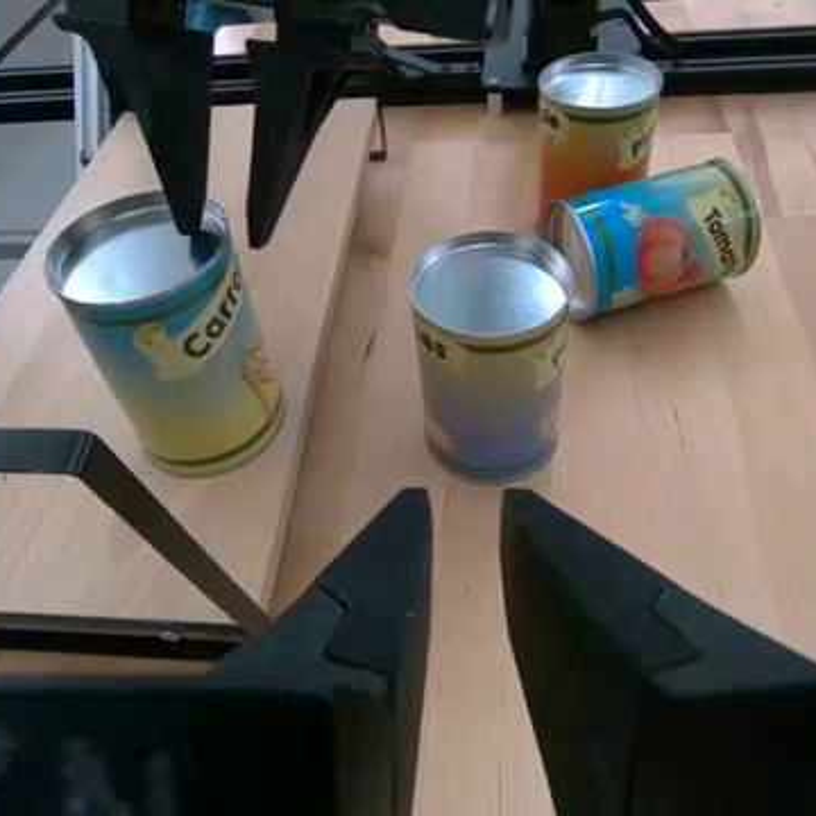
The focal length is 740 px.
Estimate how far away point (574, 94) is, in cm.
39.9
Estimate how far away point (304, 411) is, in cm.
34.1
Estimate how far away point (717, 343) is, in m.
0.403
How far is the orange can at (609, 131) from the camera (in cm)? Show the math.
Real span ≈ 6.1 cm
Opposite edges: (540, 131), (653, 131)
Span in the image = 653 − 540 = 113 px
Depth = focal length × real span / span in the image = 740 × 6.1 / 113 = 39.9 cm
